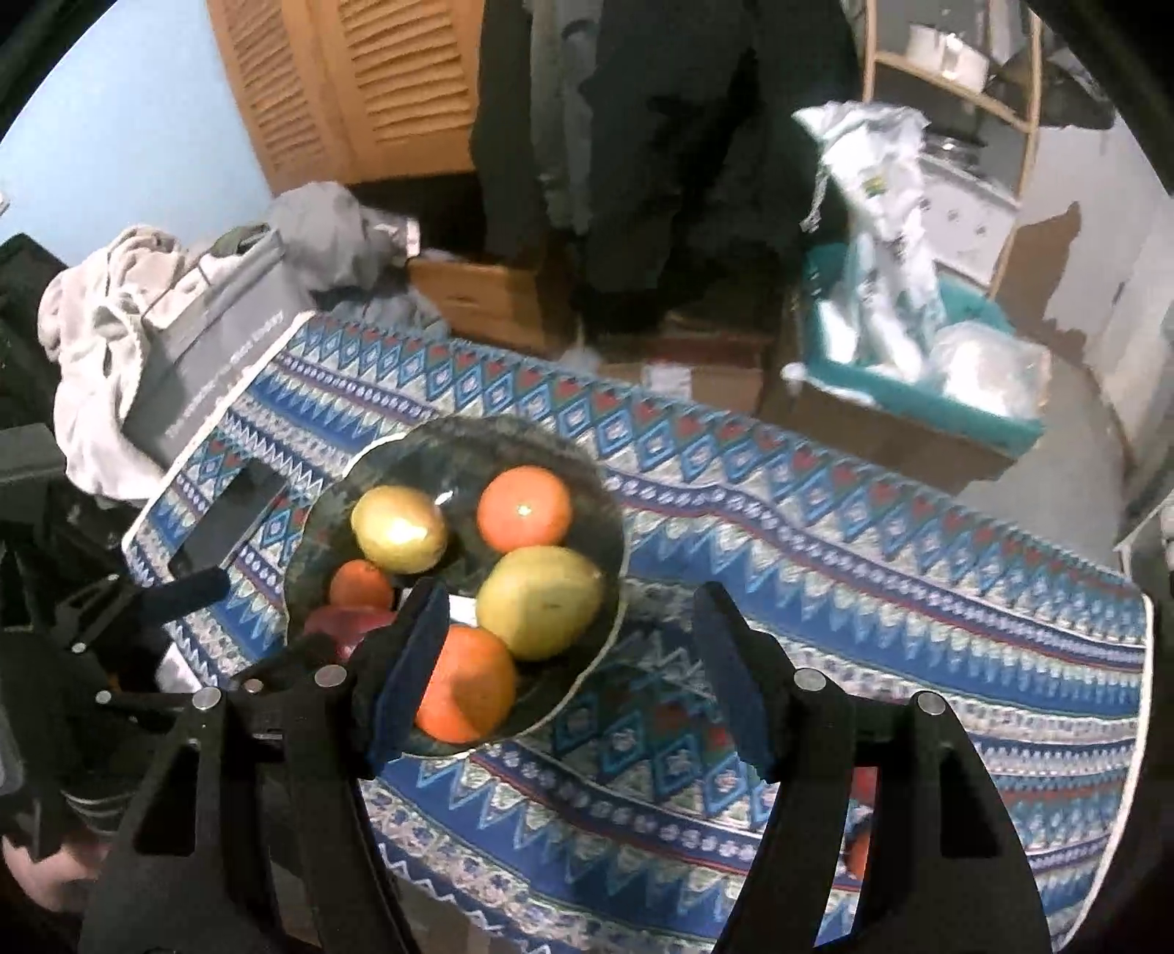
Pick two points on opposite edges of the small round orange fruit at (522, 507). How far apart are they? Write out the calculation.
Physical span ≈ 6.2 cm
Endpoints: (476, 515), (571, 500)
Span in the image = √((571 − 476)² + (515 − 500)²) = 96 px
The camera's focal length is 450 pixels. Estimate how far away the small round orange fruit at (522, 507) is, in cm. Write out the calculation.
Distance = focal length × physical span / span in the image = 450 × 6.2 / 96 = 29.1 cm
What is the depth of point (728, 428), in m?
0.332
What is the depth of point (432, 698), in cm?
20.0
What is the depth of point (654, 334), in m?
0.801
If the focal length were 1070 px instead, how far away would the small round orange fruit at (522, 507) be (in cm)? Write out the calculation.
Distance = focal length × physical span / span in the image = 1070 × 6.2 / 96 = 69.1 cm
